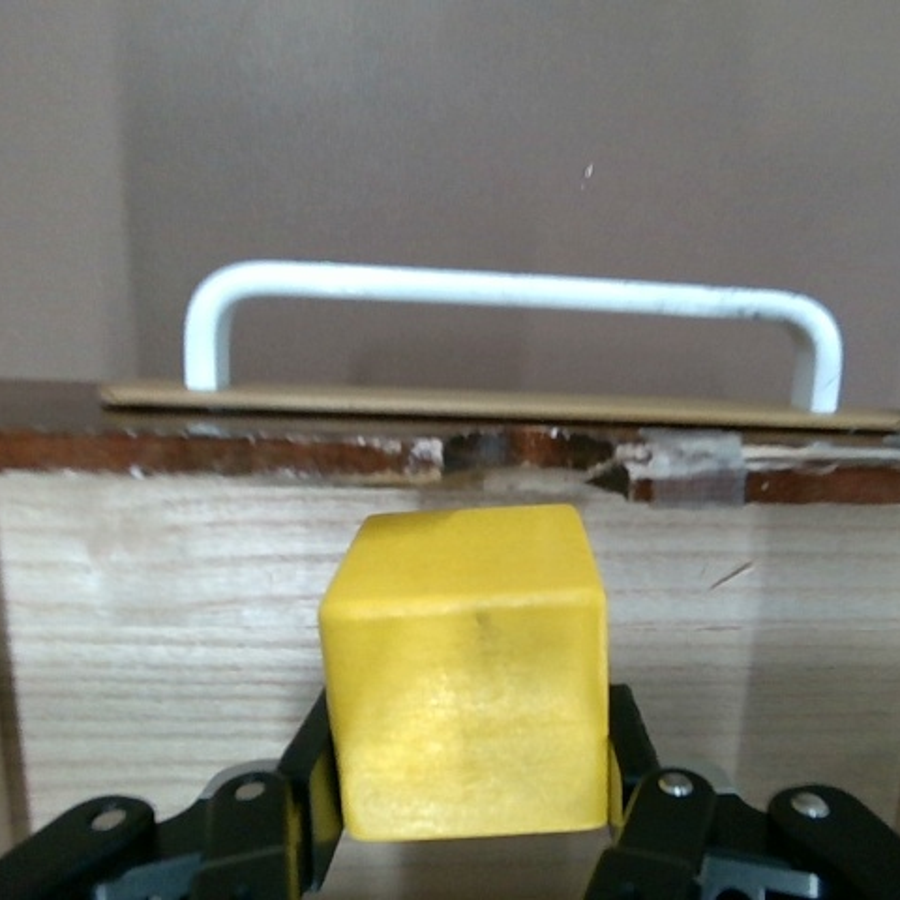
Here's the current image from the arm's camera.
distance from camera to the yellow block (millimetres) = 125
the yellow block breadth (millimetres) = 49
